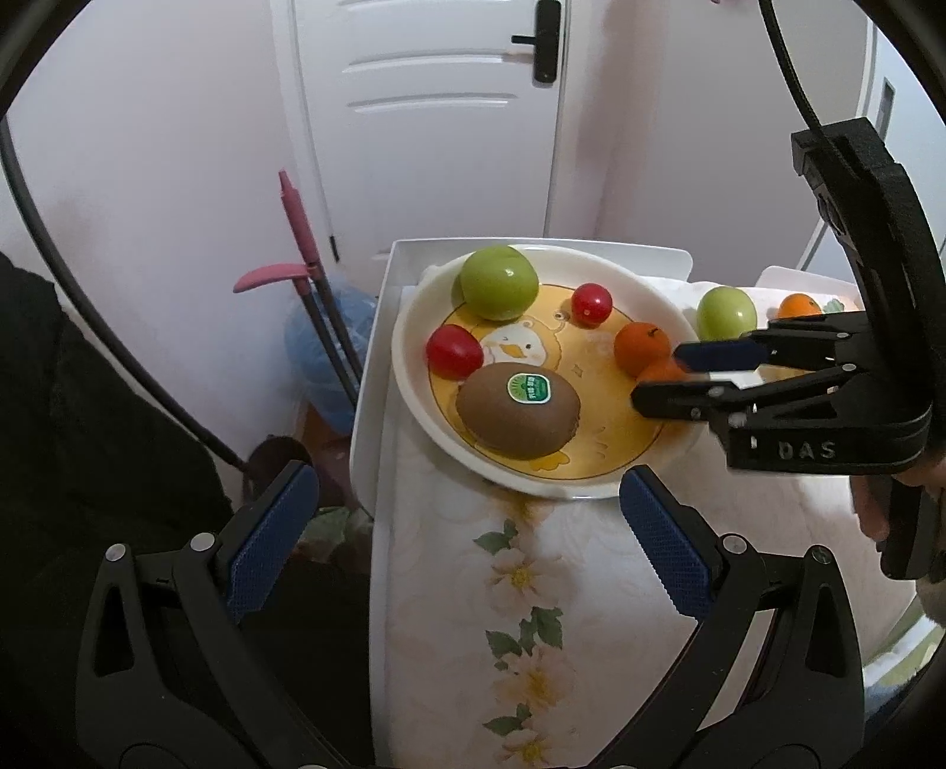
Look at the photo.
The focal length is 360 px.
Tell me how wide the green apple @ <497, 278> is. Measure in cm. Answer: around 4.8 centimeters
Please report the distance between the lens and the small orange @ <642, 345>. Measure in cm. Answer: around 21.0 centimeters
